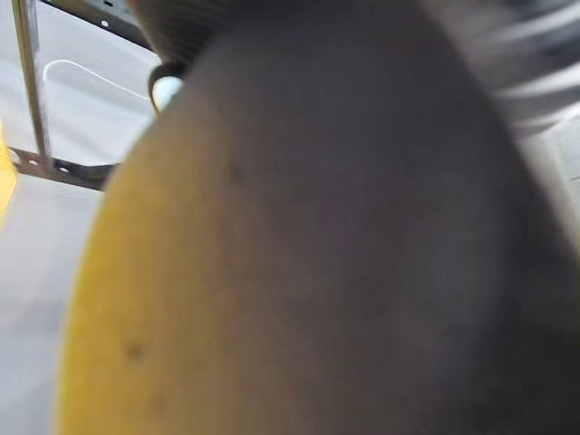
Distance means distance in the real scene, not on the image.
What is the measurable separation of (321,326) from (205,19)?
0.072m

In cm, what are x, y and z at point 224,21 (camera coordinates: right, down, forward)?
(-1.7, -4.6, 6.2)

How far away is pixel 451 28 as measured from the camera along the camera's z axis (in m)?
0.055

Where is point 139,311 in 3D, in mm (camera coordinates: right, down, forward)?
(-39, 21, 68)

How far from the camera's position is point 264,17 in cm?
6.1

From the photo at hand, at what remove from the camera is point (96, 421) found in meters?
0.093

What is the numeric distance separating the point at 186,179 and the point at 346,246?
0.143ft

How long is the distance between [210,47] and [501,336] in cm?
8.3

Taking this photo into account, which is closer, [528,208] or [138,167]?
[528,208]

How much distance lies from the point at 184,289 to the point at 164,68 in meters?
0.056

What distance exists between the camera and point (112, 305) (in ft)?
0.233

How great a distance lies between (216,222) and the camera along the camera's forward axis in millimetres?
66

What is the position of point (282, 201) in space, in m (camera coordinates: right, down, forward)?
(-0.004, -0.006, 0.063)

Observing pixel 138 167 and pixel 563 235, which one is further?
pixel 138 167

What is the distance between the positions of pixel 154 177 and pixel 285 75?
0.139 ft

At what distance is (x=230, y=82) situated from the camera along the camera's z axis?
0.203ft

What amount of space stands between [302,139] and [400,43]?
1.05 inches

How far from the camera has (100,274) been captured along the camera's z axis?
7.6 centimetres

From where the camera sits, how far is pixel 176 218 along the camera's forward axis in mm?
70

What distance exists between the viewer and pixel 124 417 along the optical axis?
6.4 cm
